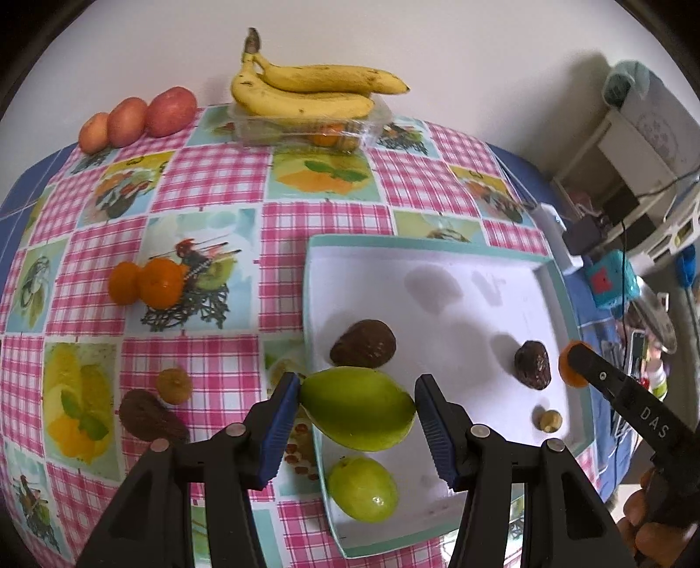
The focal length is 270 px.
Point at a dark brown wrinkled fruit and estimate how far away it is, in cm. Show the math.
Position in the image: (368, 344)
Edges: (336, 341), (396, 345)
Apparent size = sqrt((396 - 336)^2 + (345 - 341)^2) = 60 px
Physical size: about 3.9 cm
Depth = focal length * physical size / apparent size = 270 * 3.9 / 60 = 17.6 cm
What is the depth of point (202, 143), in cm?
25.3
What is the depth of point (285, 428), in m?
0.085
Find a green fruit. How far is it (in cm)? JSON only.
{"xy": [358, 407], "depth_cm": 9.4}
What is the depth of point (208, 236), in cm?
20.6
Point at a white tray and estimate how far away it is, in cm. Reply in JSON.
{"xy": [460, 306], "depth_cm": 23.3}
